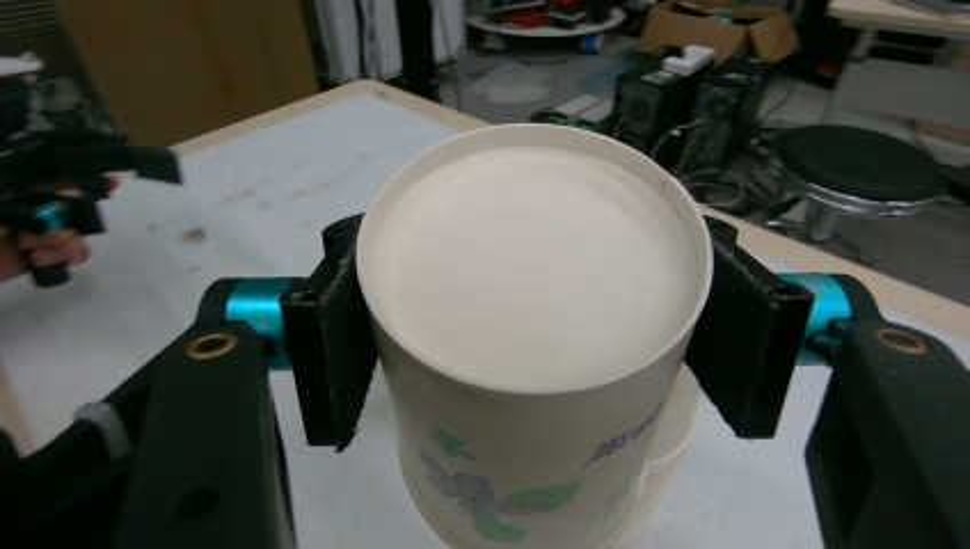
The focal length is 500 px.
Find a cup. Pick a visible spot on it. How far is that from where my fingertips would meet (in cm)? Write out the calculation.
Where the fingertips would meet: at (524, 302), depth ~ 11.2 cm
Cup: at (534, 245), depth ~ 8.7 cm
Forward = object depth - fingertip depth = 8.7 - 11.2 = -2.5 cm
Right of the fingertips ~ 0.0 cm
Down from the fingertips ~ -1.1 cm
Total distance = sqrt(forward**2 + right**2 + down**2) = sqrt((-2.5)**2 + 0.0**2 + (-1.1)**2) = 2.7 cm
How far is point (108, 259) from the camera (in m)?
0.46
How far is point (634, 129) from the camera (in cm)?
165.8
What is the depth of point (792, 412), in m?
0.33
